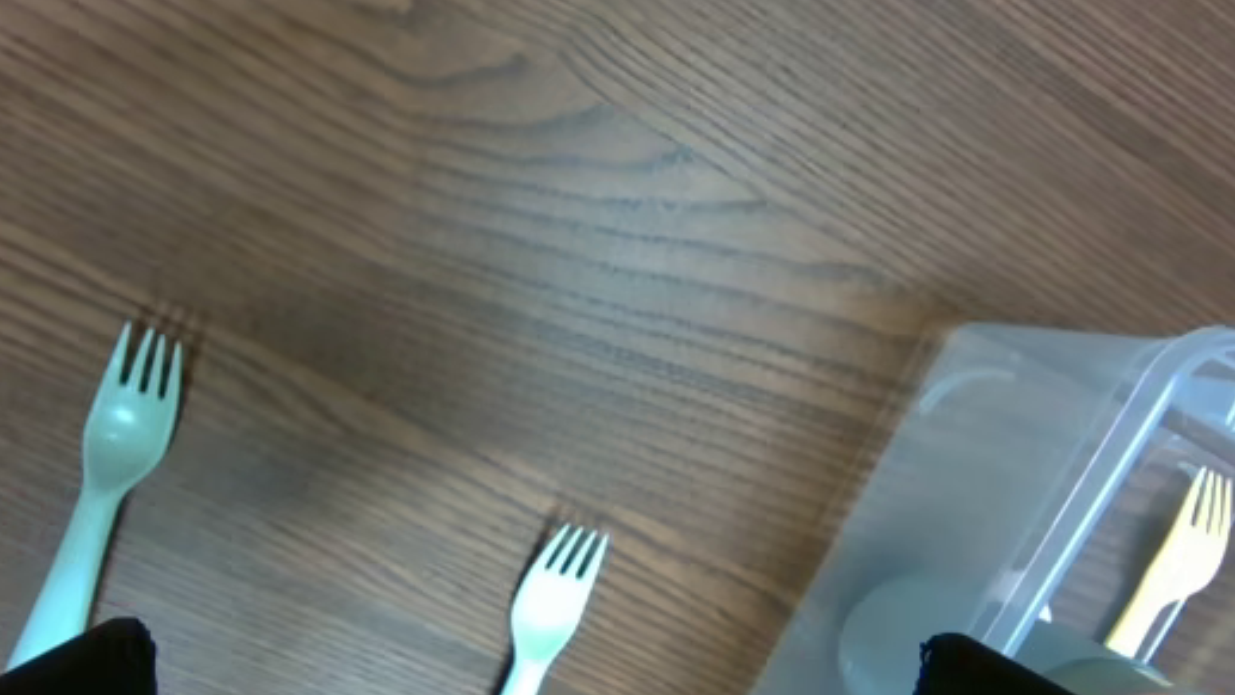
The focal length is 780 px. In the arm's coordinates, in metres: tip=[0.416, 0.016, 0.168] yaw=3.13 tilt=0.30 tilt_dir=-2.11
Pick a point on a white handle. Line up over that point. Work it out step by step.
White handle: pixel (63, 607)
Going straight down, the gripper lands at: (458, 382)
Gap right in the picture ≈ -0.130 m
Gap up in the picture ≈ -0.073 m
Picture right, in the arm's axes = (cos(yaw), sin(yaw)) = (cos(3.13), sin(3.13)) = (-1.000, 0.012)
Picture up, in the arm's axes = (-sin(yaw), cos(yaw)) = (-0.012, -1.000)
Move = gap right × picture right + gap up × picture up = -0.130 × (-1.000, 0.012) + (-0.073) × (-0.012, -1.000) = (0.131, 0.071) m
Target = tip + move = (0.416, 0.016) + (0.131, 0.071) = (0.547, 0.087) m
Distance to move = √(0.131² + 0.071²) = 0.149 m
Already lined up (within 0.02 m)? 0.149 ≥ 0.02, so no
